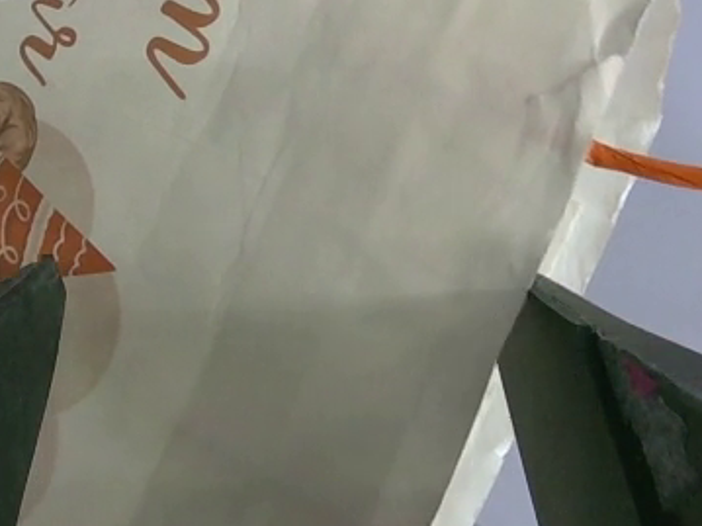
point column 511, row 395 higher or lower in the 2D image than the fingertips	lower
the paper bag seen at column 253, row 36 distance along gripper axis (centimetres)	3.3
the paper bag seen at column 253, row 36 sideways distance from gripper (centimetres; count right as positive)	-0.3
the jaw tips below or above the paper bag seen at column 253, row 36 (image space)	below
